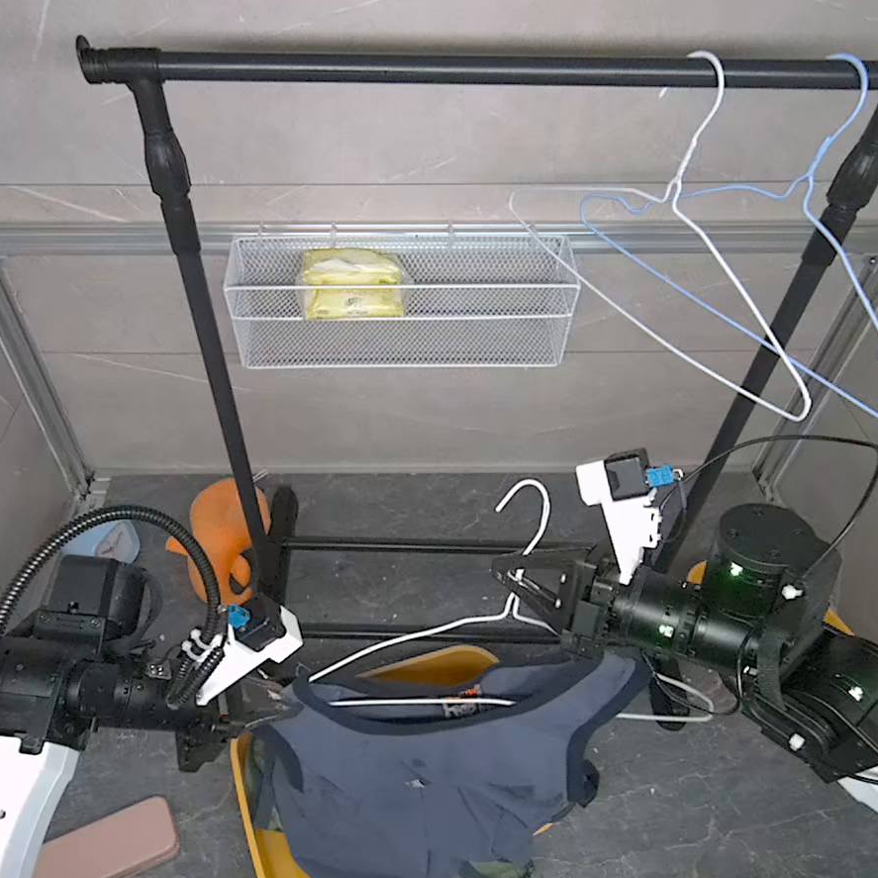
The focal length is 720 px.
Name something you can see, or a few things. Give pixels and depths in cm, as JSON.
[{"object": "plain green tank top", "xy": [501, 870], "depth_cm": 76.5}, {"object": "white wire basket", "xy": [333, 300], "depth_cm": 87.9}, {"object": "black clothes rack", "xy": [856, 177], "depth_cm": 57.7}, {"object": "yellow item in basket", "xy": [340, 284], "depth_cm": 88.7}, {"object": "pink rectangular case", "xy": [69, 863], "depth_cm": 83.9}]
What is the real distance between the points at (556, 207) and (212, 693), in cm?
73.1
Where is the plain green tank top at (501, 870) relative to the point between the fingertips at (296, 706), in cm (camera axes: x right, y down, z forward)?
20.1, 20.5, 12.9
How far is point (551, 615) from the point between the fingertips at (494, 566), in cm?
6.1
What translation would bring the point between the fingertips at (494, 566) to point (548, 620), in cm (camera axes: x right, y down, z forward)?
3.8, 4.0, -3.0
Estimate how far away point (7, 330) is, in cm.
101.8
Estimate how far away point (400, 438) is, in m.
1.200
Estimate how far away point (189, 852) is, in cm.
84.3
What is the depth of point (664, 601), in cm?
51.0
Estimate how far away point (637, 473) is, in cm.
50.7
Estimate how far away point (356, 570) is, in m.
1.104
